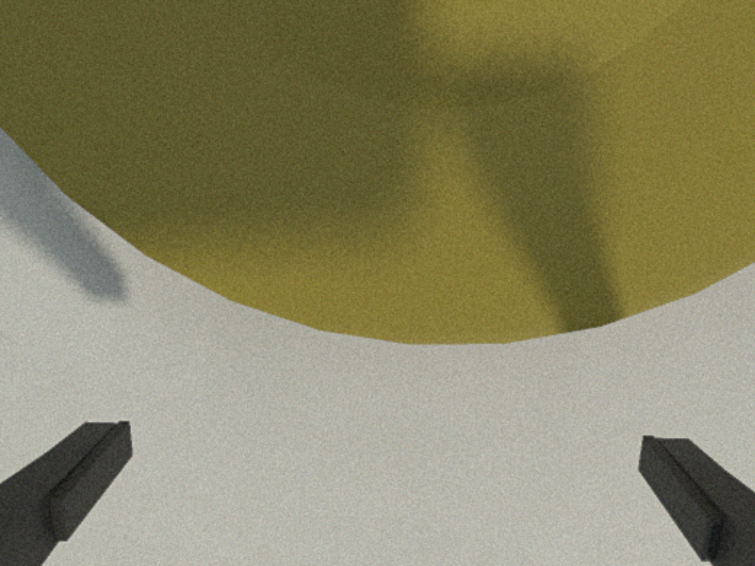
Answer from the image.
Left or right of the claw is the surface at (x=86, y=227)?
left
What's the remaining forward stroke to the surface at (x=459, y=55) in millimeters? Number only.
39
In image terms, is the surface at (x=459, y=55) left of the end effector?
no
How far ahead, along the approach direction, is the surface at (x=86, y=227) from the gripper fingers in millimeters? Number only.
46
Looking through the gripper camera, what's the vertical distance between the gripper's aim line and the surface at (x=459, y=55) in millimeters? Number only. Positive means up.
+79
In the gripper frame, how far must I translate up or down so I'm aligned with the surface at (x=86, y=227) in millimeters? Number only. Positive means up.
+39
